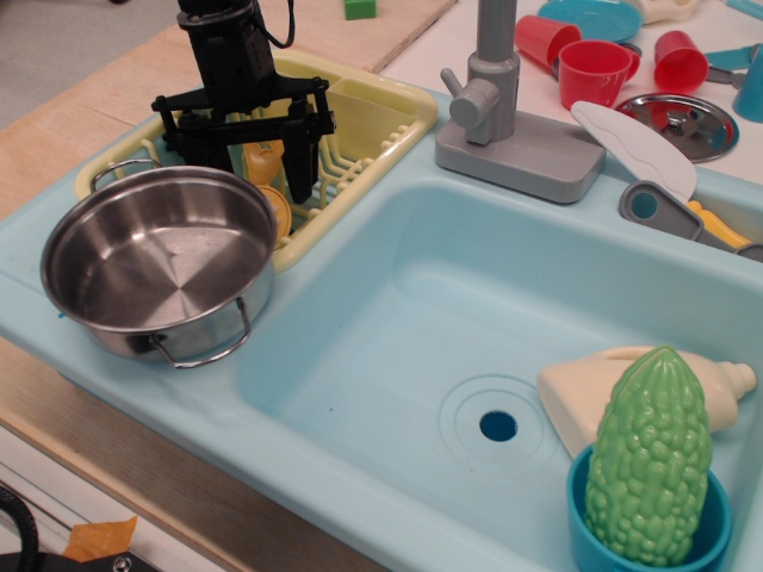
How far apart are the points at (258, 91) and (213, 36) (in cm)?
3.6
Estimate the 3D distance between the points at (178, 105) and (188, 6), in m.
0.057
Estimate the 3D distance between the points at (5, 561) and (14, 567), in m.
0.004
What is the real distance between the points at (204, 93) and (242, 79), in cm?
3.6
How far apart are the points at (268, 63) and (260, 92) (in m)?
0.028
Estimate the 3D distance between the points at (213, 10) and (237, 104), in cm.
4.9
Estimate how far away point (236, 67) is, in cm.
38.7
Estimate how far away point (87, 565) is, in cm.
25.0
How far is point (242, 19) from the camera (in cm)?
37.3
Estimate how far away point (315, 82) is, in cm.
39.9
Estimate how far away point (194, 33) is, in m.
0.379
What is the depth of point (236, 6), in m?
0.374
